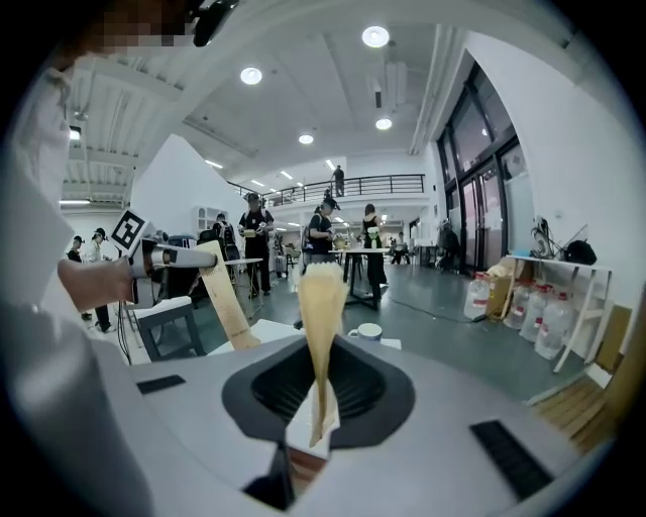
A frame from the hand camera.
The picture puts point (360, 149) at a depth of 567 centimetres.
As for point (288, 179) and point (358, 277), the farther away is point (288, 179).
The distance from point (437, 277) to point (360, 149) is 583 centimetres.
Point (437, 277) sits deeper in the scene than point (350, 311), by 146 centimetres.
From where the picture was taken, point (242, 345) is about 23 centimetres away.
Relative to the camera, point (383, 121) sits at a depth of 376 centimetres.
